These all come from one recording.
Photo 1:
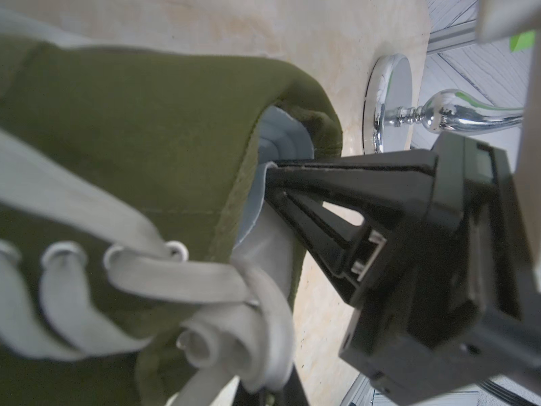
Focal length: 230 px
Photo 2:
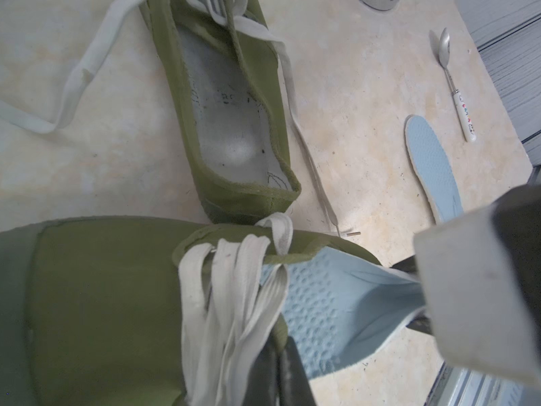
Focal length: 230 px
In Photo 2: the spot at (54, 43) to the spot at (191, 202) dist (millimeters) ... 141
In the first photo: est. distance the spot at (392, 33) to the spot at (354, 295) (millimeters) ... 369
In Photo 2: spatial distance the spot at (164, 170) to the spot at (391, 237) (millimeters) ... 256
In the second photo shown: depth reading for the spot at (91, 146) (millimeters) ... 165
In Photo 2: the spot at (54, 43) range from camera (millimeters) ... 169
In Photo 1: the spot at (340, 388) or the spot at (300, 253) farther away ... spot at (340, 388)
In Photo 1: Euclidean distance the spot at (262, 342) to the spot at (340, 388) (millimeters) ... 466
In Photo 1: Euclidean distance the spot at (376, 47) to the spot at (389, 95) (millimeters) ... 56
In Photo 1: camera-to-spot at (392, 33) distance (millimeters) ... 330
